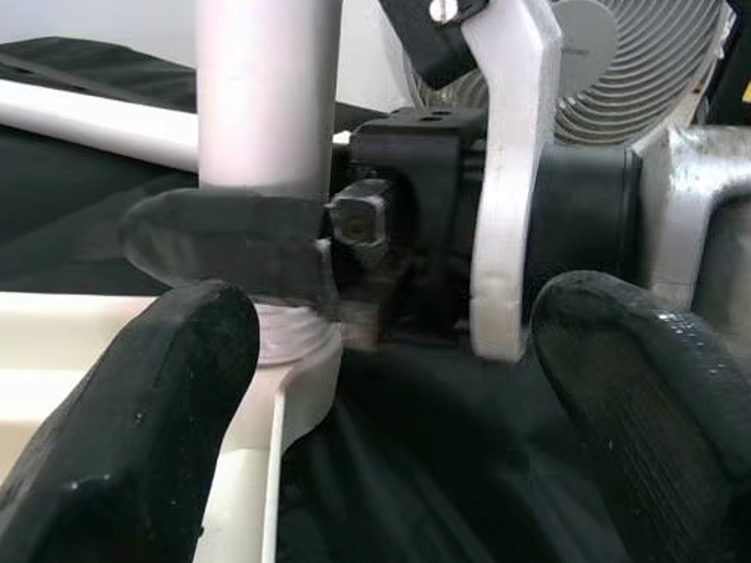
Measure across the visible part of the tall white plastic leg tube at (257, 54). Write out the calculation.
Actual size ≈ 3.2 cm
Endpoints: (198, 54), (337, 54)
Apparent size = 337 − 198 = 139 px
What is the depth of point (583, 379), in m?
0.08
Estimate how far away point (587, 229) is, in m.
0.12
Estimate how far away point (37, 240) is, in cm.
25.1
